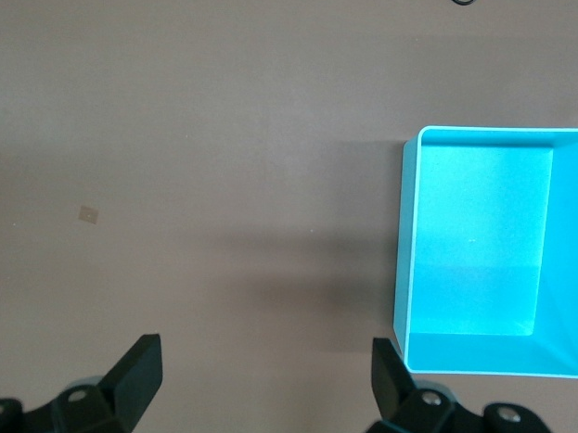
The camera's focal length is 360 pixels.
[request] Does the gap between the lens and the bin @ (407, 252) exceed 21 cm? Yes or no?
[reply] yes
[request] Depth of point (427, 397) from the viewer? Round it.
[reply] 10 cm
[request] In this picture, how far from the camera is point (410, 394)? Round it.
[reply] 11 cm
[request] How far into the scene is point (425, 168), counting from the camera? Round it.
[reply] 53 cm
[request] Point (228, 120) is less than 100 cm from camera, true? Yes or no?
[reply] yes
